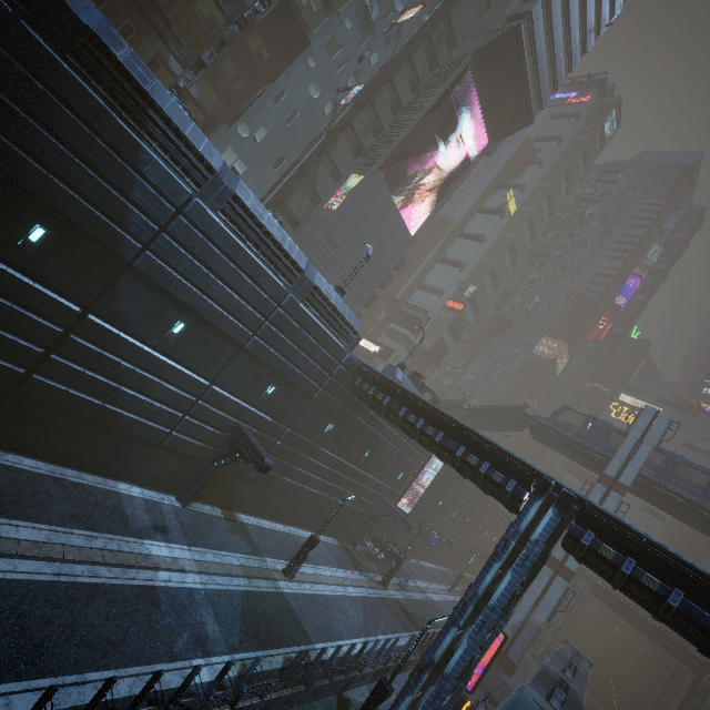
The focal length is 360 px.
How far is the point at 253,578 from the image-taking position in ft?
56.1

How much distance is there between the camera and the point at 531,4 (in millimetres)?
32344

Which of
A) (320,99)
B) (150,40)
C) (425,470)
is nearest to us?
(150,40)

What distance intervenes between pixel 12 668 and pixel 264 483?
1437cm

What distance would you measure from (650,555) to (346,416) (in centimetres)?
1661

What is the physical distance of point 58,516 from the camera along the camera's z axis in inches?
488

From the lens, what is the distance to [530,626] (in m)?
30.4

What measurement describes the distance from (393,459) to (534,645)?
3884 centimetres

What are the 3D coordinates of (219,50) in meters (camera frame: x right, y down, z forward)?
(-8.18, -18.32, 21.36)

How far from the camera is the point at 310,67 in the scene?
26469 millimetres

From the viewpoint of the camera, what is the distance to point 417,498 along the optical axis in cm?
3703

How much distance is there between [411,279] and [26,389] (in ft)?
186

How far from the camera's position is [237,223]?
51.6 ft

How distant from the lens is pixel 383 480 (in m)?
31.3

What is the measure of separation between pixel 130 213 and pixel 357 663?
21.2 meters

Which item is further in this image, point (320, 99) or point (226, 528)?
point (320, 99)

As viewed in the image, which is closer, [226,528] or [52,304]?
[52,304]

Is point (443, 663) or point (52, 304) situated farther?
point (443, 663)

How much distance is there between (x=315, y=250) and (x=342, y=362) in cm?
1306

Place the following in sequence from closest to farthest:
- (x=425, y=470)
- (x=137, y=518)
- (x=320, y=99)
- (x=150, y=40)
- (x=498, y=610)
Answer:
1. (x=498, y=610)
2. (x=137, y=518)
3. (x=150, y=40)
4. (x=320, y=99)
5. (x=425, y=470)

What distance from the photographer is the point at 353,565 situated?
89.9 feet

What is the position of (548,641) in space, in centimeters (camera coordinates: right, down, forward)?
(2650, 3925, 4859)

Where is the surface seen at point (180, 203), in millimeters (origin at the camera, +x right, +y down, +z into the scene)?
(-6725, -5829, 13664)
